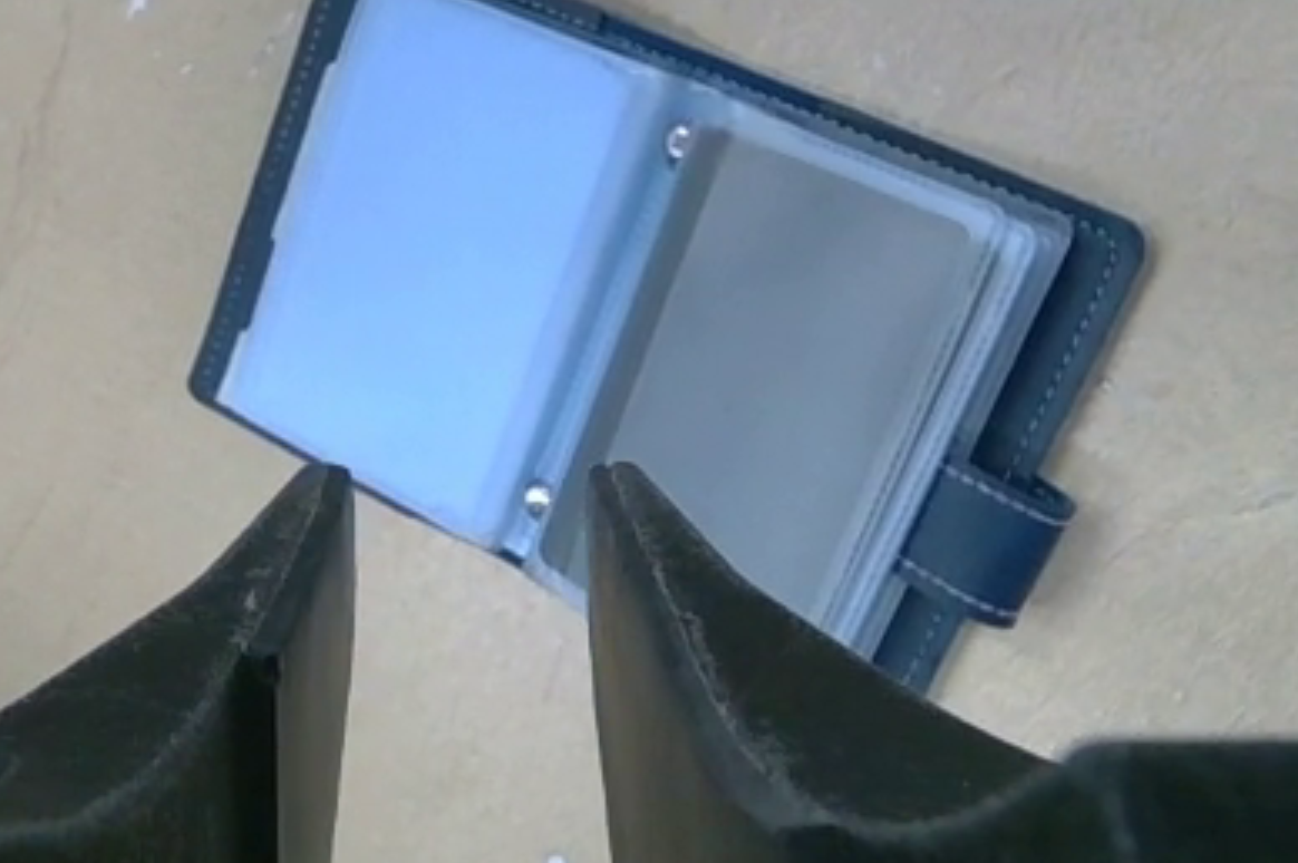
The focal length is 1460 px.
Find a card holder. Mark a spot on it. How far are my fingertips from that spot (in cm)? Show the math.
Where the fingertips would meet: at (466, 490), depth ≈ 15.0 cm
Card holder: at (597, 252), depth ≈ 25.8 cm
Ahead = object depth - fingertip depth = 25.8 - 15.0 = 10.8 cm
Right of the fingertips ≈ 2.2 cm
Down from the fingertips ≈ -3.1 cm
Total distance = √(ahead² + right² + down²) = √(10.8² + 2.2² + (-3.1)²) = 11.4 cm
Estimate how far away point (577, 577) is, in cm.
26.7
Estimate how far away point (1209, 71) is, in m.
0.217
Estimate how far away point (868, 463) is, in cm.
23.1
